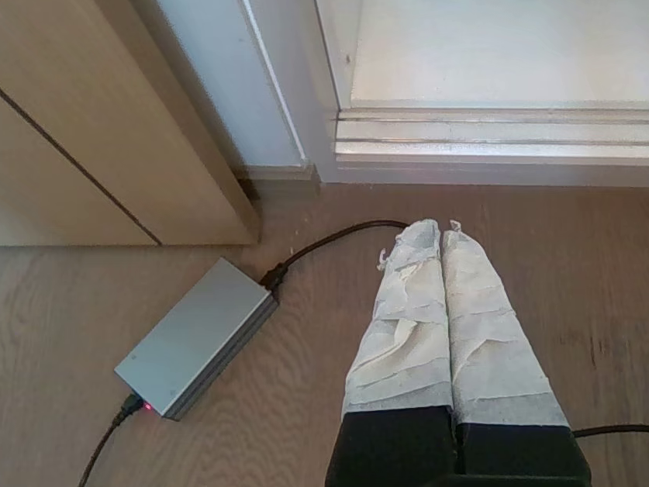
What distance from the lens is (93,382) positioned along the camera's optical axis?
0.78m

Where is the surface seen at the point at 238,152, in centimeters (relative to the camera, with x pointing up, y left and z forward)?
(13.6, 12.6, 79.0)

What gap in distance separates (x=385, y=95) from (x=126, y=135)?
0.43 meters

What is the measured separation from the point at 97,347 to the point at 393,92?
61.5cm

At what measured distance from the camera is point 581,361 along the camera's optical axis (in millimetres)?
672

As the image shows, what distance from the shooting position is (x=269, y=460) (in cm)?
68.9

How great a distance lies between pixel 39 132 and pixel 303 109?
0.31 meters

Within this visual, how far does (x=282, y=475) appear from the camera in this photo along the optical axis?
2.222 feet

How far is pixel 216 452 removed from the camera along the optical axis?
0.71 metres

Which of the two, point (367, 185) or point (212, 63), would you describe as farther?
point (367, 185)

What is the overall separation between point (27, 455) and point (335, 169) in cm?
61.0

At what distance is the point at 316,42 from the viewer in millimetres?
698

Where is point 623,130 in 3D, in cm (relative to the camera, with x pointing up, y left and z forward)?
(17.8, -46.8, 74.7)

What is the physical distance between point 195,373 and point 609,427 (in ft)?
1.84

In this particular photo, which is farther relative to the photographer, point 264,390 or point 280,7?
point 264,390

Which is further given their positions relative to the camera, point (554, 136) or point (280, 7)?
point (554, 136)

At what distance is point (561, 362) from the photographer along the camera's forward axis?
0.68 meters

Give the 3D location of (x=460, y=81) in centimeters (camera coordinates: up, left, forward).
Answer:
(27.1, -22.8, 83.9)

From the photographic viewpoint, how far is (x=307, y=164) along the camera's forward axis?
0.81 m

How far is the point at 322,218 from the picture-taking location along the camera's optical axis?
0.84 meters

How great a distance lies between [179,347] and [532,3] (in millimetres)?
831
